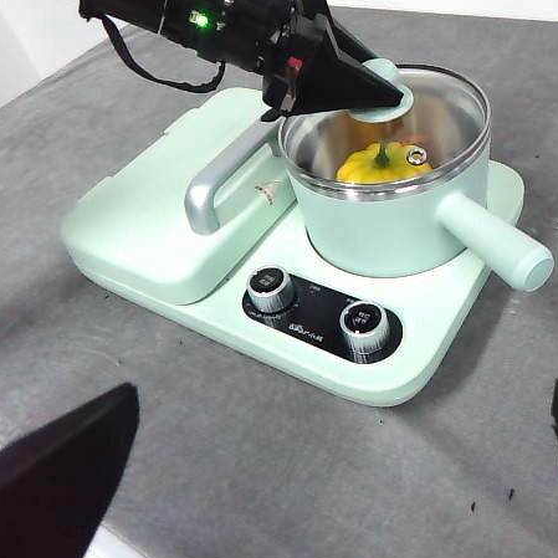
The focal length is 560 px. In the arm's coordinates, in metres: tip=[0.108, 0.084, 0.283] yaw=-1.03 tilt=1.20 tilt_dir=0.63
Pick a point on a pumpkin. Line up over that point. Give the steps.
Pumpkin: pixel (375, 163)
Going straight down, the gripper lands: below the picture
Gap right in the picture ≈ -0.006 m
Gap up in the picture ≈ 0.303 m
Picture right, in the arm's axes = (cos(yaw), sin(yaw)) = (cos(-1.03), sin(-1.03)) = (0.515, -0.857)
Picture up, in the arm's axes = (-sin(yaw), cos(yaw)) = (0.857, 0.515)
Move = gap right × picture right + gap up × picture up = -0.006 × (0.515, -0.857) + 0.303 × (0.857, 0.515) = (0.257, 0.161) m
Goal = tip + move = (0.108, 0.084) + (0.257, 0.161) = (0.365, 0.245) m
Length of the move = √(0.257² + 0.161²) = 0.303 m
Lined up already (within 0.02 m)? 0.303 ≥ 0.02, so no
